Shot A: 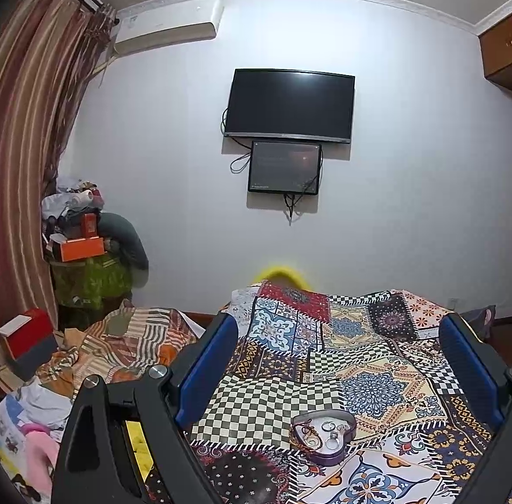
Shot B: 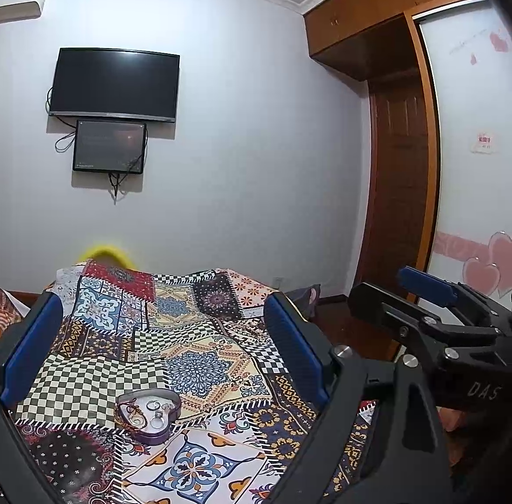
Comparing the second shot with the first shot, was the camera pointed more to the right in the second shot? yes
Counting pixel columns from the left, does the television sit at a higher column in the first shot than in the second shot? yes
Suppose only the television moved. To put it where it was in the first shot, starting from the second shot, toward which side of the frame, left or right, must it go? right
